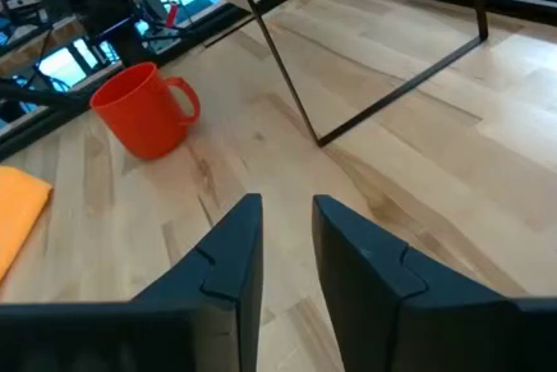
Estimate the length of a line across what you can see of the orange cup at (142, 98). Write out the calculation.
True span ≈ 11.5 cm
Edge pixels: (120, 72), (179, 142)
Span in pixels = sqrt((179 - 120)^2 + (142 - 72)^2) = 92 px
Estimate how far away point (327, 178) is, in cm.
35.4
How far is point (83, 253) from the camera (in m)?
0.42
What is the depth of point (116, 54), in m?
0.73
